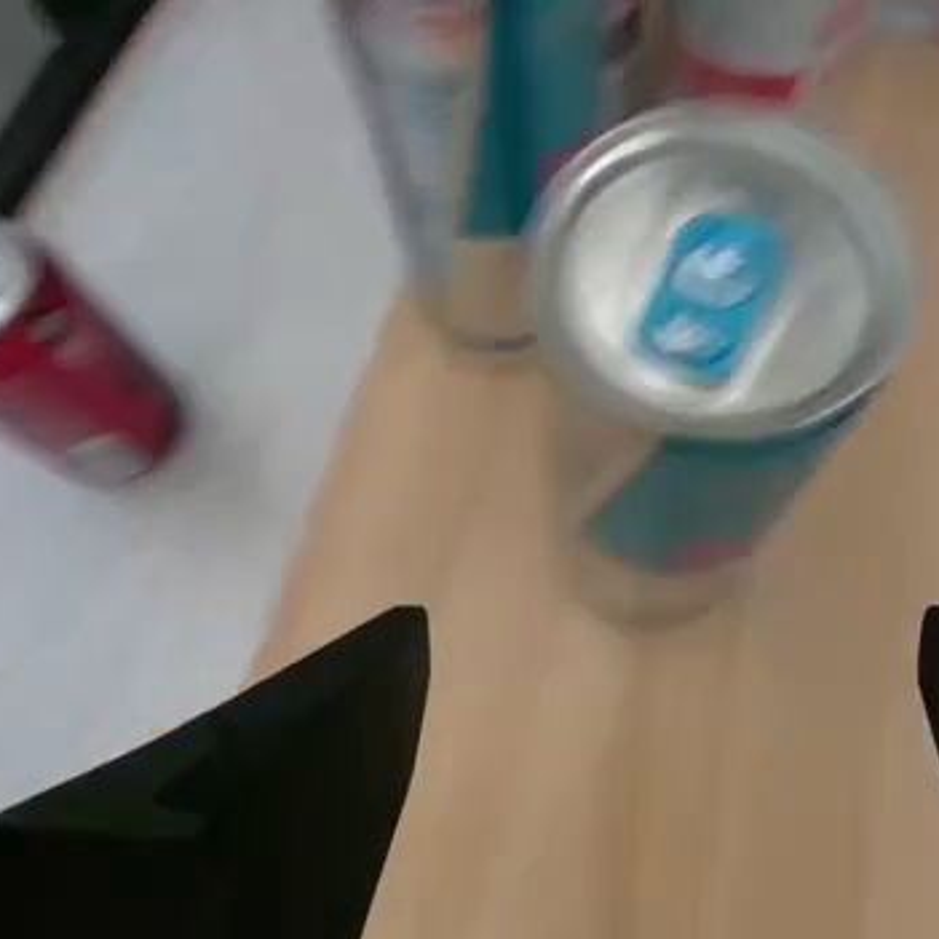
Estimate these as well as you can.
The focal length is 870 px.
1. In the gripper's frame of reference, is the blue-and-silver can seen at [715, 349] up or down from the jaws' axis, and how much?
3.5 centimetres up.
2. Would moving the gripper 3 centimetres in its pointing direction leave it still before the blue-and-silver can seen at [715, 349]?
No.
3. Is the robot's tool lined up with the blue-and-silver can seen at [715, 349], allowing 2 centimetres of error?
No.
